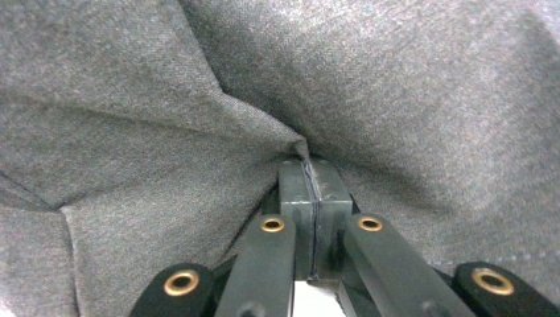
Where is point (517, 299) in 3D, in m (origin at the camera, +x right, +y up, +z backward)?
(0.045, -0.026, -0.053)

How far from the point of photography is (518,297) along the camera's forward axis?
0.05m

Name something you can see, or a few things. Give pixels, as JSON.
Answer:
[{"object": "grey cloth", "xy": [198, 119]}]

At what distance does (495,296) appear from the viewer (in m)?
0.06

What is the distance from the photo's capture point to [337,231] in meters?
0.08

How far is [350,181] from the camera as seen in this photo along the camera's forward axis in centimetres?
11.1

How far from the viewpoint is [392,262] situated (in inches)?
2.42

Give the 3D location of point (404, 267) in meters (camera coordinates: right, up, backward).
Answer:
(0.026, -0.023, -0.060)

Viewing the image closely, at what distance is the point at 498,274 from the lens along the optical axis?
0.194 feet

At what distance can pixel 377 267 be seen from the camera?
60 mm

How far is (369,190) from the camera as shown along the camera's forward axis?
4.36 inches
